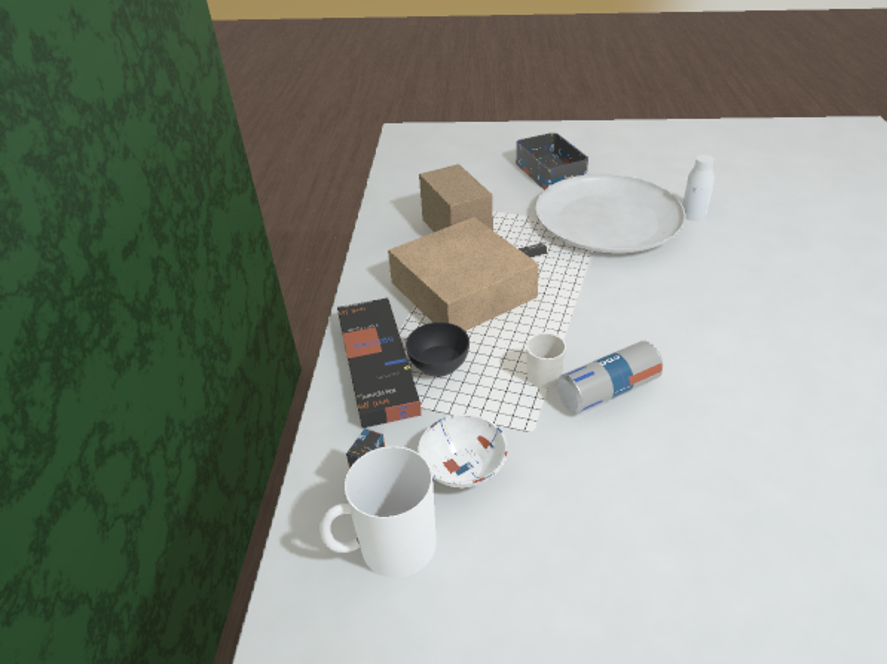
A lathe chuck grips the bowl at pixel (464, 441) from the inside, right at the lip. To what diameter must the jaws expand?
0.097 m

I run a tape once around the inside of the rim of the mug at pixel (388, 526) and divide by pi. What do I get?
0.081 m

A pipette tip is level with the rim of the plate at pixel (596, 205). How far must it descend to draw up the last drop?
0.022 m

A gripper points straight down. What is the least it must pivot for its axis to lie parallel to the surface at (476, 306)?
0°

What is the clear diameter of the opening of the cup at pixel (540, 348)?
0.047 m

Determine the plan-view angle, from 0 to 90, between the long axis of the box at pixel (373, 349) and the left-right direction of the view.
76°

